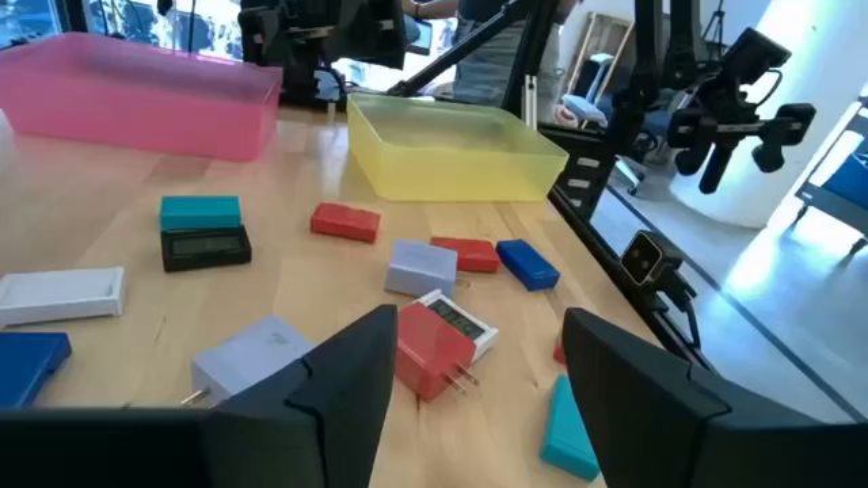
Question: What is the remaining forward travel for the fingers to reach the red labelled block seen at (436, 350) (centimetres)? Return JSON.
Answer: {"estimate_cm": 14.9}

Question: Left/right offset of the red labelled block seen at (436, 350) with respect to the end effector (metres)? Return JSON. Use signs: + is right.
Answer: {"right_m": -0.012}

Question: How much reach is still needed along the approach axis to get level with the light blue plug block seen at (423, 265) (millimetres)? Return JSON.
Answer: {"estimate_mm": 240}

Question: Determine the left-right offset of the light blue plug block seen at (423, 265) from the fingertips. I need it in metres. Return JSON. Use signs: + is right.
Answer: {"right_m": -0.023}

